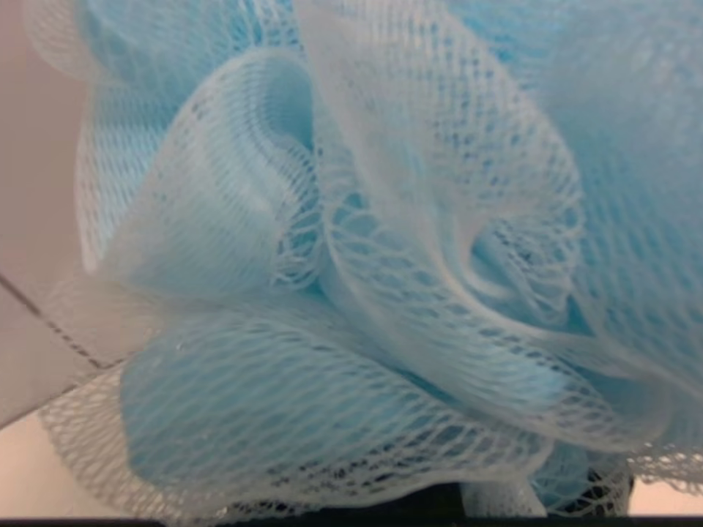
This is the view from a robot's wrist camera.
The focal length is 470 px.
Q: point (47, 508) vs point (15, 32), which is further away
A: Point (47, 508)
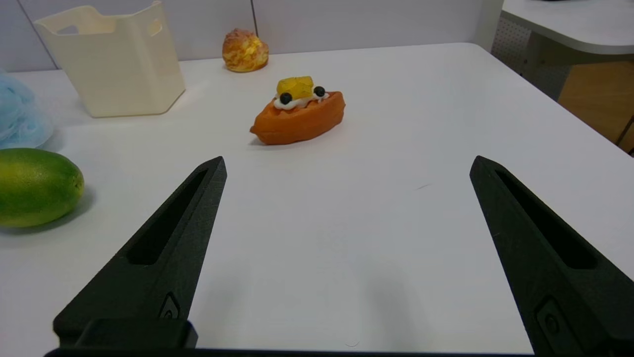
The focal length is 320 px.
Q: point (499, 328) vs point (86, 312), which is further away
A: Point (499, 328)
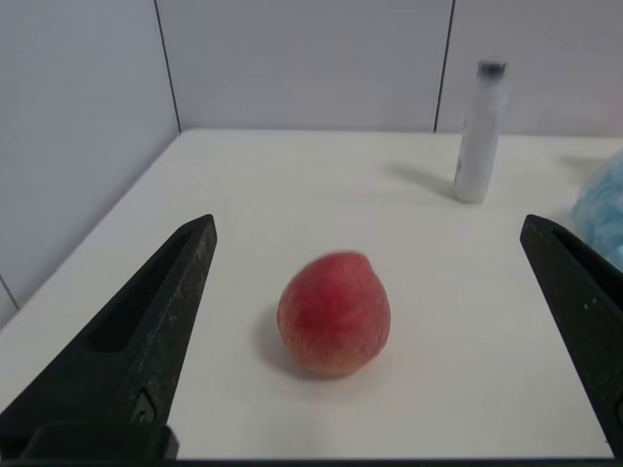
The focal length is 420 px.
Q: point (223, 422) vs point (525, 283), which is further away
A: Point (525, 283)
